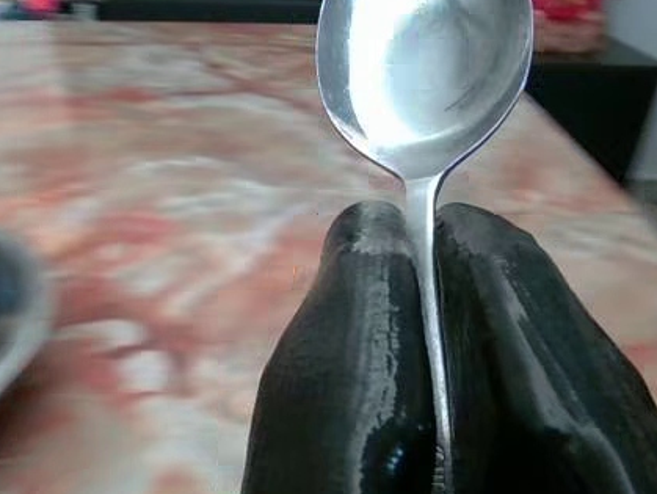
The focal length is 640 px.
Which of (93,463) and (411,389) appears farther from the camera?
(93,463)

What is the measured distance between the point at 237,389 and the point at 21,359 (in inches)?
3.41

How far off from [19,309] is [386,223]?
0.674 ft

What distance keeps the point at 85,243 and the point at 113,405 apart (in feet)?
0.48

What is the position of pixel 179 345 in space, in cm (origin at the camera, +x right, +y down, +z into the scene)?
(-6.9, 4.6, 29.4)

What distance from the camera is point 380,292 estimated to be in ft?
0.23

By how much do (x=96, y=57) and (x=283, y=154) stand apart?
438mm

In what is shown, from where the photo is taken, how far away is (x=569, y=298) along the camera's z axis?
0.07 m

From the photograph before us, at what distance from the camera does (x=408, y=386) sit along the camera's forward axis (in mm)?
61

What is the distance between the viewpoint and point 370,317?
6.6cm

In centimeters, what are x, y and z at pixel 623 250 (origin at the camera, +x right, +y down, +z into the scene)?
(18.6, 0.2, 40.4)

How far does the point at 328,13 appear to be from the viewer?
130 millimetres

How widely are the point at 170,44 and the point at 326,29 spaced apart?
30.39 inches

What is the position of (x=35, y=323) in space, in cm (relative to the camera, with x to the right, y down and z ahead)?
(-11.2, 2.9, 24.0)

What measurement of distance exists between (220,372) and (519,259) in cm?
22.2

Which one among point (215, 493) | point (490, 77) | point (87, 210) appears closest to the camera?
point (490, 77)

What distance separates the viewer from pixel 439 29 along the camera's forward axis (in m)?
0.12

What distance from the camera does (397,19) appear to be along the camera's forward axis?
0.12 m

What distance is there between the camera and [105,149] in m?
0.51

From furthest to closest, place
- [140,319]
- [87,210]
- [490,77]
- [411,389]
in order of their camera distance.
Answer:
[87,210], [140,319], [490,77], [411,389]

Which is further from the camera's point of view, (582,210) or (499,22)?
(582,210)

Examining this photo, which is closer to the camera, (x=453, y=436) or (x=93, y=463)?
(x=453, y=436)

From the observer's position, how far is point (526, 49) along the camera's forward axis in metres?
0.12
